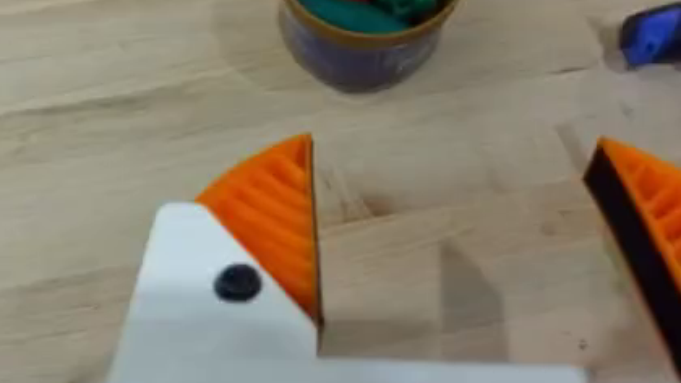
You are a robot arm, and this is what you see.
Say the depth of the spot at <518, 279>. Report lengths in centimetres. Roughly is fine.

Roughly 44 centimetres from the viewpoint.

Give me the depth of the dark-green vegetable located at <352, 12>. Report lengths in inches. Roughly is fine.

16 inches or so.

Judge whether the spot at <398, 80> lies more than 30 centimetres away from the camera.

yes

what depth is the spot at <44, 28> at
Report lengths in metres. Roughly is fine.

It's about 0.45 metres away.

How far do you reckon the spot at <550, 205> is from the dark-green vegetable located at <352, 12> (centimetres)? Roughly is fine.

21 centimetres

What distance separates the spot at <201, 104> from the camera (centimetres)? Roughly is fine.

It's roughly 46 centimetres from the lens.

